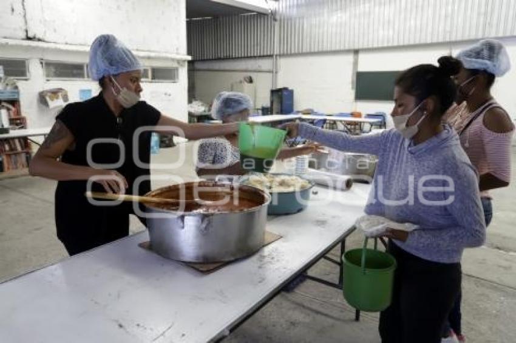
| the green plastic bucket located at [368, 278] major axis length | 0.25 m |
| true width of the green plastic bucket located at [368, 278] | 0.17 m |
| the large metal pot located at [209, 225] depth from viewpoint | 1.59 m |
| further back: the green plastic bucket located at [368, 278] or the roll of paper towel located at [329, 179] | the roll of paper towel |
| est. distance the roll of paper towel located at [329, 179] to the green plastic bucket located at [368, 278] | 1.11 m |
